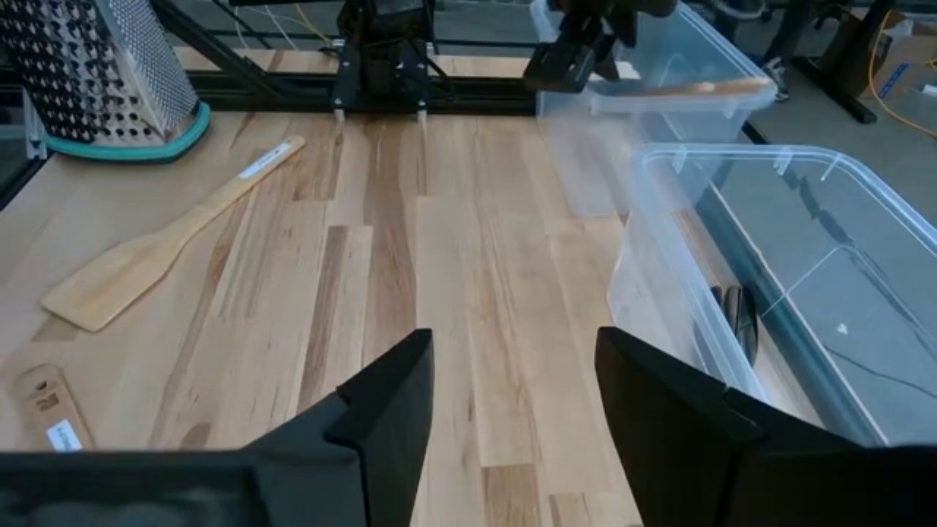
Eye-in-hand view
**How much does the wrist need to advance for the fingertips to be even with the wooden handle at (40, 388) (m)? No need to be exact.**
~0.19 m

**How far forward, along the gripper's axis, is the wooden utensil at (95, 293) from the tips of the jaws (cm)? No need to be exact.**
~27 cm

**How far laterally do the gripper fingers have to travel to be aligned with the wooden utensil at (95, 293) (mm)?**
left: 337 mm

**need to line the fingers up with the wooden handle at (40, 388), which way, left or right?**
left

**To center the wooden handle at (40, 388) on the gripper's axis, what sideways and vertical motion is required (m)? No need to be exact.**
left: 0.33 m, down: 0.15 m

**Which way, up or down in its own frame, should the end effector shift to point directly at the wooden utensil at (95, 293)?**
down

